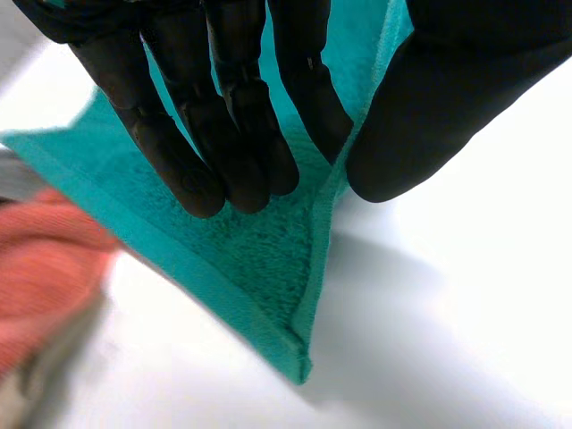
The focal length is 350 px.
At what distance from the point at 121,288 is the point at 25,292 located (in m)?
0.050

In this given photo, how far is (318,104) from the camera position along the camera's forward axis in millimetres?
141

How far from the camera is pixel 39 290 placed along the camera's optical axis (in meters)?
0.199

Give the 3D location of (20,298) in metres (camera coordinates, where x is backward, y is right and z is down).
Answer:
(-0.194, -0.149, 0.045)

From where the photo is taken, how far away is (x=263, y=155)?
5.10 inches

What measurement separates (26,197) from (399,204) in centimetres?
28.3

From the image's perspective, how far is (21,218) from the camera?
0.732 ft

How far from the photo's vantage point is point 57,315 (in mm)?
190

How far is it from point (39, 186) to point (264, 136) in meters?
0.254

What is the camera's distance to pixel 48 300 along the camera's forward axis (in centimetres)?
19.6

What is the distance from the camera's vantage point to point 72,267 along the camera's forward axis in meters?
0.216

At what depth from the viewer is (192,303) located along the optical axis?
193 millimetres

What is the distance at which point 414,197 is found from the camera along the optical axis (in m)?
0.170

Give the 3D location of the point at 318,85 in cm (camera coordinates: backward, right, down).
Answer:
(-14.0, 1.3, -5.3)

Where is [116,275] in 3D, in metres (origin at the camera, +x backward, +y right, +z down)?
(-0.220, -0.107, 0.037)
